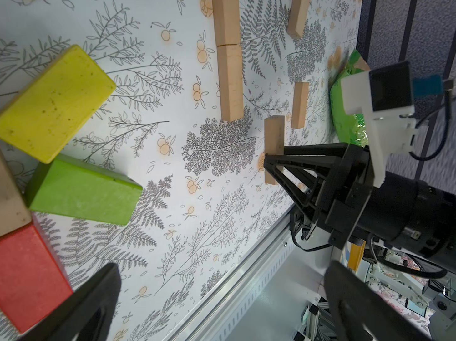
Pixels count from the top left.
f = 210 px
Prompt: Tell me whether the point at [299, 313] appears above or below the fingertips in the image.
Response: The point at [299, 313] appears below the fingertips in the image.

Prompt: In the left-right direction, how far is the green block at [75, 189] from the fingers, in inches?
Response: Just about 3.5in left.

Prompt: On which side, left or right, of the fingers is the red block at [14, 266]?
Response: Going by the photo, left.

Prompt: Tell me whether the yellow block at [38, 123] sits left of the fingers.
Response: Yep

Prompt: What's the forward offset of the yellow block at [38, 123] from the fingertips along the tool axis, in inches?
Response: Roughly 1.7in ahead of the tips.

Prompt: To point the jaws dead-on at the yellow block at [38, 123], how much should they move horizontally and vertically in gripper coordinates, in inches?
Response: Go 3.7in left and 2.0in up.

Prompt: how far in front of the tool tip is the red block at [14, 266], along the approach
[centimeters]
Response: About 1.4cm, forward only.

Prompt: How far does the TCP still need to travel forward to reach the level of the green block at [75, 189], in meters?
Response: Approx. 0.043m.

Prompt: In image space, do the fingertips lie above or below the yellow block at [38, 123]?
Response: The fingertips appear below the yellow block at [38, 123] in the camera image.

